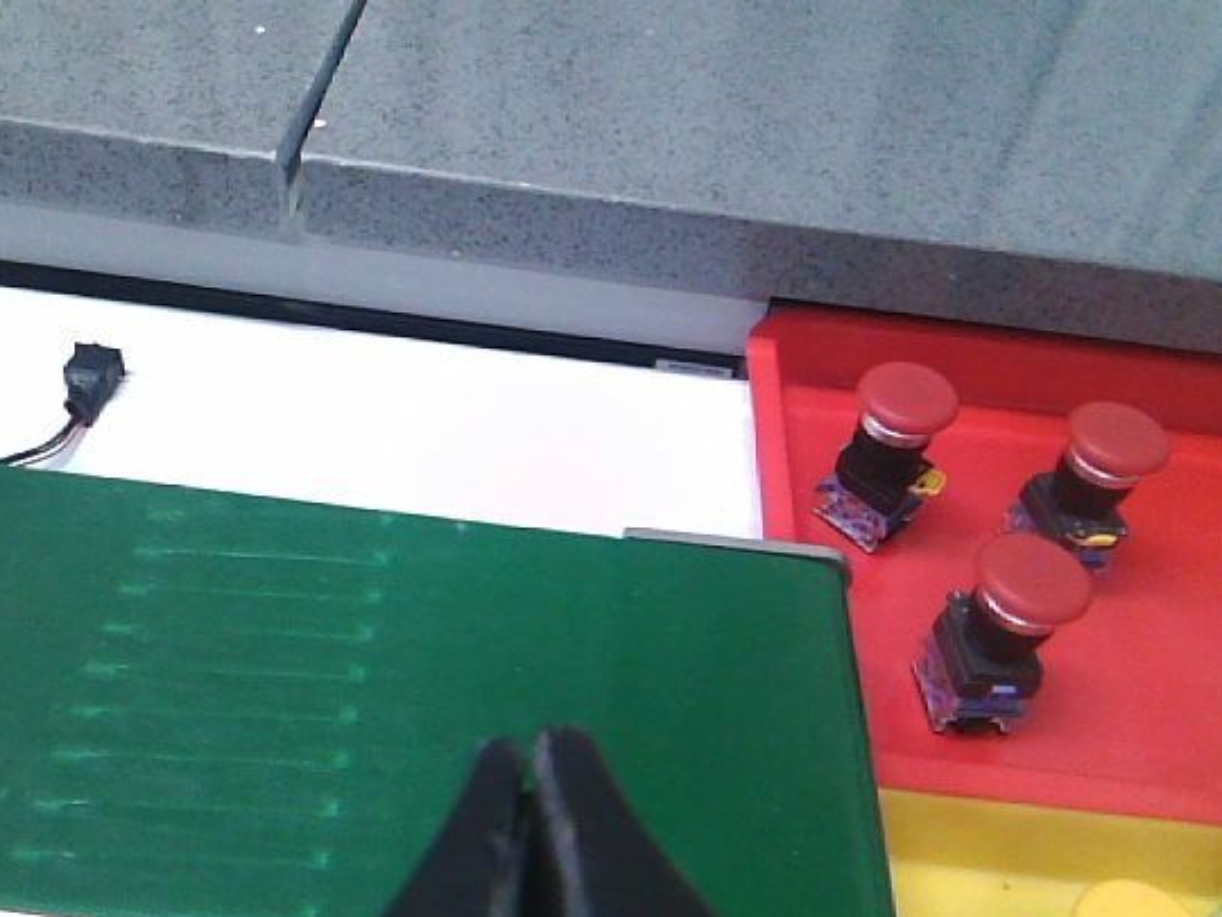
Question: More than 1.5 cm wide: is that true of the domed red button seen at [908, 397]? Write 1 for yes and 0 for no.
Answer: 1

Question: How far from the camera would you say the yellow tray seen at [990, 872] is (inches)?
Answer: 15 in.

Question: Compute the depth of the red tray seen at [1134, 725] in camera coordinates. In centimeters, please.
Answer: 43 cm.

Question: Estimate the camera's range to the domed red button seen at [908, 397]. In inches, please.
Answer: 17 in.

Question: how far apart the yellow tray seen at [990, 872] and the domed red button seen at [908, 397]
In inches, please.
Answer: 7 in.

